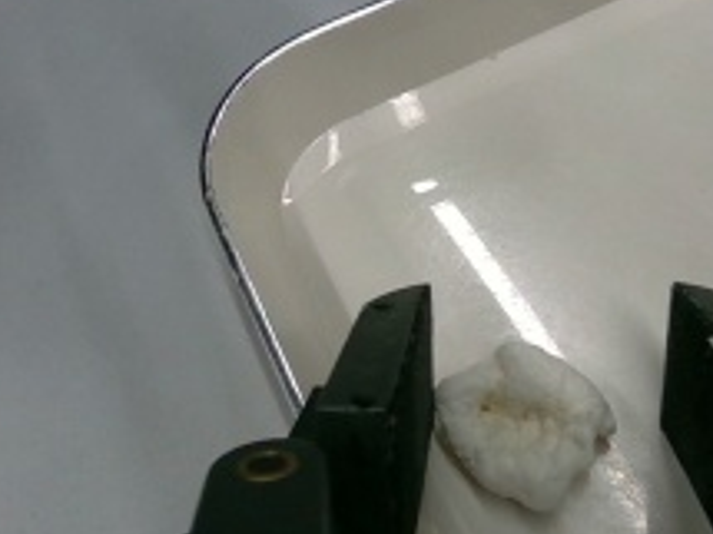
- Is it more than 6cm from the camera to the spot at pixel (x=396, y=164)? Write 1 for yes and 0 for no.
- 1
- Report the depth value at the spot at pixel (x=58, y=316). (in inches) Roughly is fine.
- around 5in
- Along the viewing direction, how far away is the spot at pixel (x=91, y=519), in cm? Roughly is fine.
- around 12cm
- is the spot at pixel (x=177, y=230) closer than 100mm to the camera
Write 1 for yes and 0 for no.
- 0
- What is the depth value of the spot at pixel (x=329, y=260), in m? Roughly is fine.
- around 0.13m
